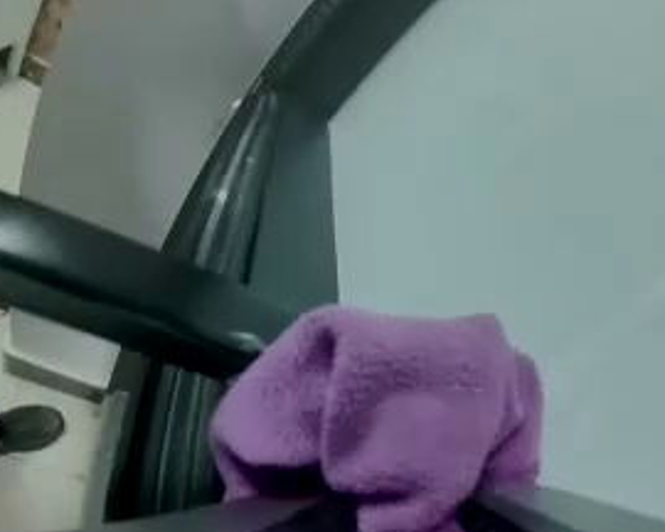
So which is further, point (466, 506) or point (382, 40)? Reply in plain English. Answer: Point (382, 40) is more distant.
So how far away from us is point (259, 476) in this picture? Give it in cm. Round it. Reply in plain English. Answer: Point (259, 476) sits about 9 centimetres away.
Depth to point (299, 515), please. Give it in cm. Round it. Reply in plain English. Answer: Close to 8 centimetres.
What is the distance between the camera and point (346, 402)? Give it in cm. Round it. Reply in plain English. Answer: Approximately 9 centimetres.
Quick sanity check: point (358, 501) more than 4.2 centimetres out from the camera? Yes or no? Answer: yes
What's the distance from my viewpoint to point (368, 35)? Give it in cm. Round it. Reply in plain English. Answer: The depth is 40 centimetres.
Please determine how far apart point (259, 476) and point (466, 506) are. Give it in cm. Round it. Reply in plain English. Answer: Roughly 6 centimetres.
